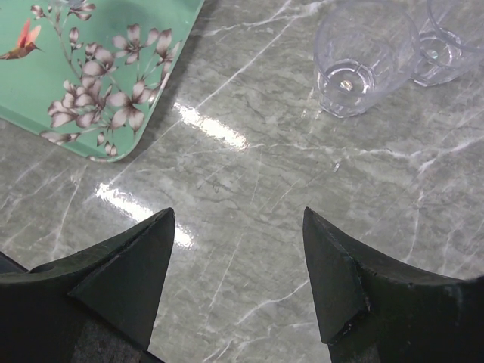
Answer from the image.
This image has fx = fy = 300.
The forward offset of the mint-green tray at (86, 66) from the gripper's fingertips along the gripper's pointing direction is 25.8 centimetres.
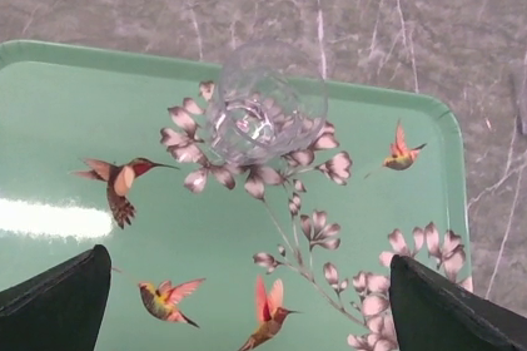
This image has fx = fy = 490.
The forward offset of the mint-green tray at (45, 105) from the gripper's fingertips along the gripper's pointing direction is 22.0 centimetres.
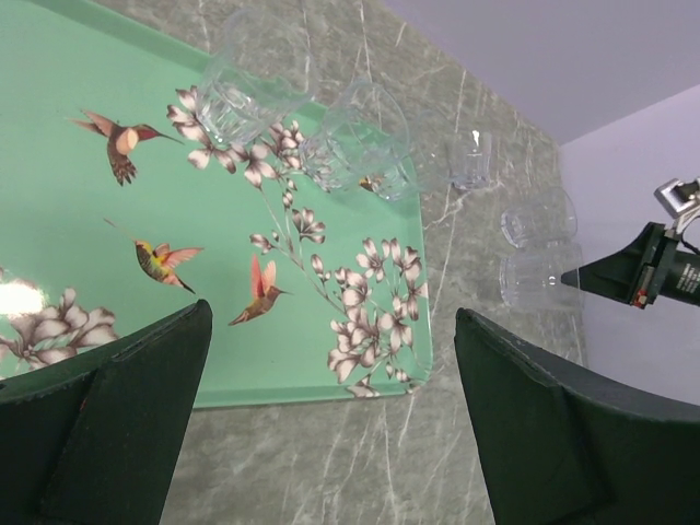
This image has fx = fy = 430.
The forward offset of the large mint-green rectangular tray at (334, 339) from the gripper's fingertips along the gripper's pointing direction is 13.1 centimetres.
